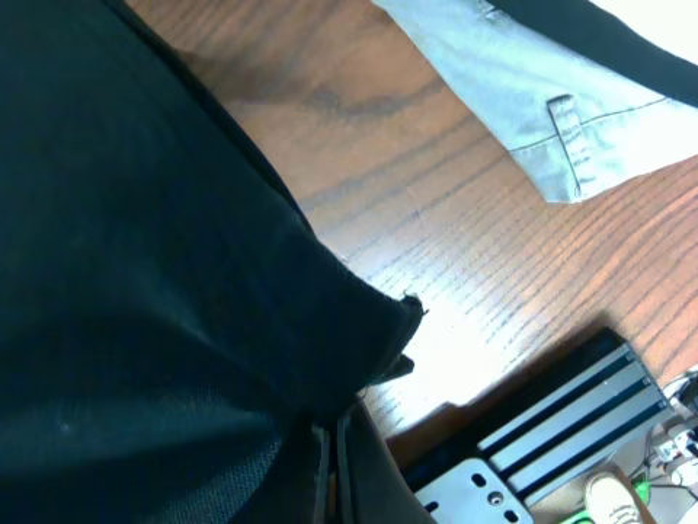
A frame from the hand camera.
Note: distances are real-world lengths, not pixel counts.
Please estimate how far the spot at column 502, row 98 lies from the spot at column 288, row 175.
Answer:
around 110 mm
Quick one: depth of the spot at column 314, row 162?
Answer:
around 239 mm
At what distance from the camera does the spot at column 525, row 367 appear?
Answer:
around 285 mm
